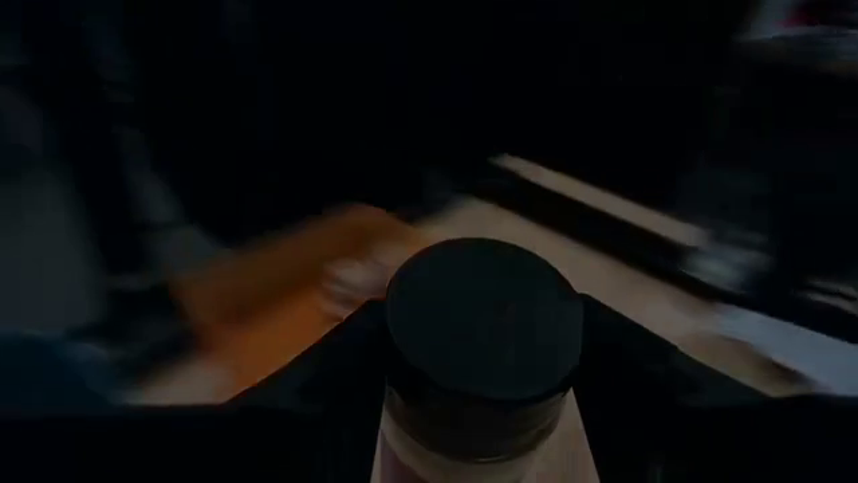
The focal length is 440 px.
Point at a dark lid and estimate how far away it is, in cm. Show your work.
Position in the image: (484, 306)
Endpoints: (388, 311), (580, 327)
Size in the image = √((580 − 388)² + (327 − 311)²) = 193 px
Actual size ≈ 3.9 cm
Distance from the camera = focal length × actual size ÷ size in the image = 440 × 3.9 ÷ 193 = 8.9 cm
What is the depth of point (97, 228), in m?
1.184
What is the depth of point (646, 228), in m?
0.584
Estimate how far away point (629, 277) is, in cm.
50.3
